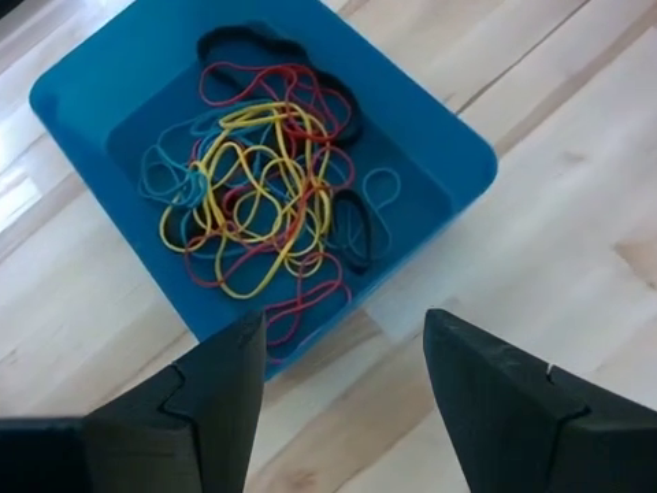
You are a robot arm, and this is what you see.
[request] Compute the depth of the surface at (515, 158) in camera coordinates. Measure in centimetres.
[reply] About 32.3 centimetres from the camera.
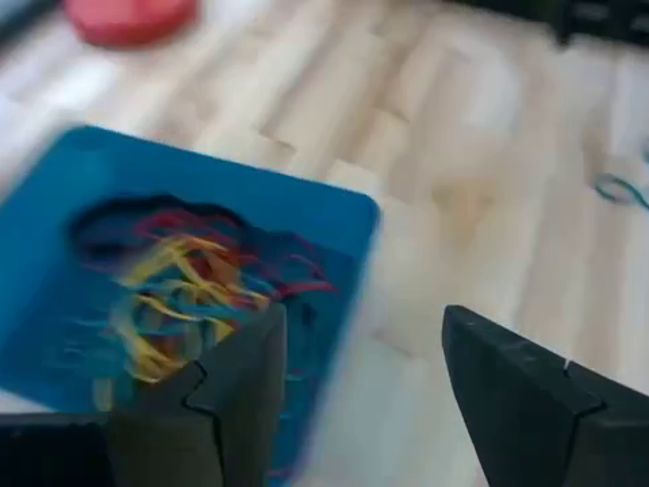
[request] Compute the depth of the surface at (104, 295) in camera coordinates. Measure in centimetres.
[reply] About 32.9 centimetres from the camera.
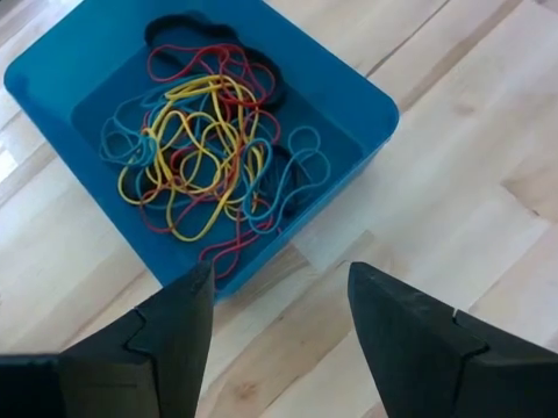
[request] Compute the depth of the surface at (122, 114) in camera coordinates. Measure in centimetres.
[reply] About 33.8 centimetres from the camera.
